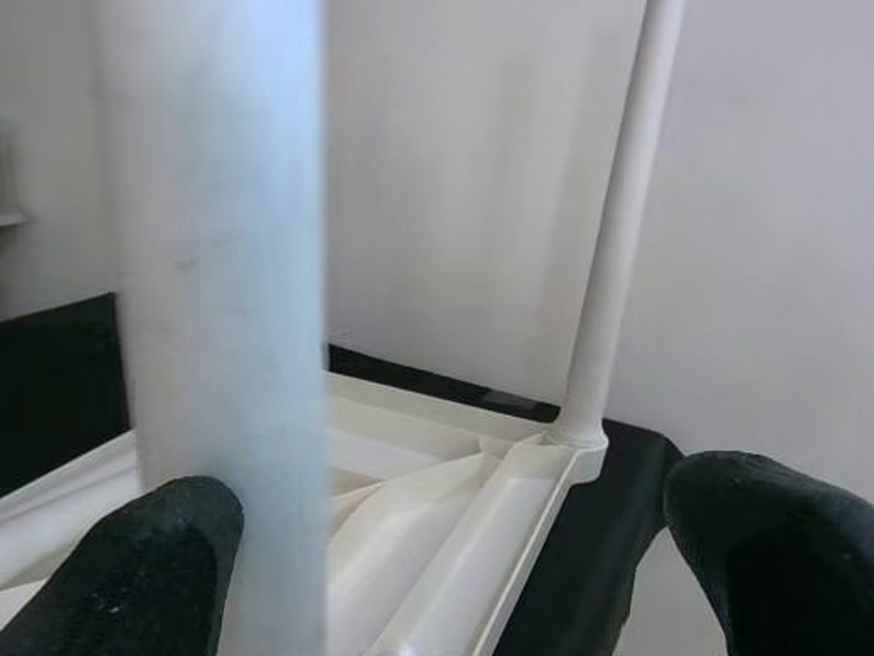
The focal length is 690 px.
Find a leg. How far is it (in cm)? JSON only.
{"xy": [212, 341], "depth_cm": 9.4}
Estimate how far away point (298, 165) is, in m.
0.093
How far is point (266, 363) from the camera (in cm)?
9.9
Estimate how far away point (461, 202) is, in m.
0.773
